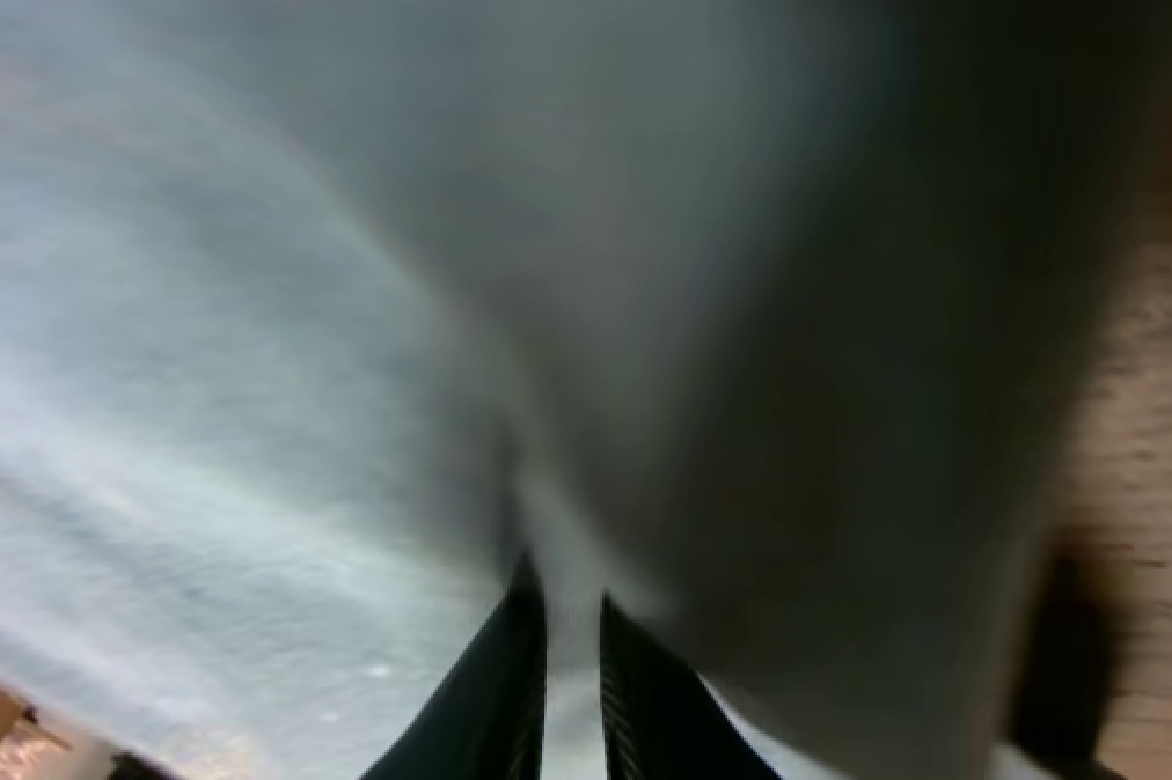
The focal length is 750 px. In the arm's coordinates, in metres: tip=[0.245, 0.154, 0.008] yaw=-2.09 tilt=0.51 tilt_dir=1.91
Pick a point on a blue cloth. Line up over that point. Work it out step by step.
Blue cloth: pixel (299, 295)
Spot straight below the gripper: (598, 557)
Offset right in the image ≈ -0.040 m
Offset up in the image ≈ 0.032 m
Image right, in the arm's axes = (cos(yaw), sin(yaw)) = (cos(-2.09), sin(-2.09)) = (-0.496, -0.868)
Image up, in the arm's axes = (-sin(yaw), cos(yaw)) = (0.868, -0.496)
Move = offset right × image right + offset up × image up = -0.040 × (-0.496, -0.868) + 0.032 × (0.868, -0.496) = (0.048, 0.019) m
New position = tip + move = (0.245, 0.154) + (0.048, 0.019) = (0.293, 0.173) m
Distance to move = √(0.048² + 0.019²) = 0.052 m
Lined up before moving (within 0.02 m)? 0.052 ≥ 0.02, so no
